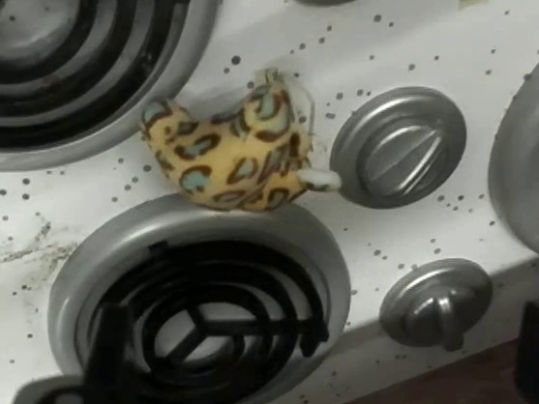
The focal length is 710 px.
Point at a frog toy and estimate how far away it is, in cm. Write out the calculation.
Location: (231, 158)
Opposite edges: (162, 170), (306, 129)
Apparent size = sqrt((306 - 162)^2 + (170 - 129)^2) = 150 px
Real size ≈ 4.8 cm
Distance from the camera = focal length * real size / apparent size = 710 * 4.8 / 150 = 22.7 cm
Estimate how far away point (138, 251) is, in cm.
27.3
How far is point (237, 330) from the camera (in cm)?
30.6
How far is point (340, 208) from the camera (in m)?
0.284
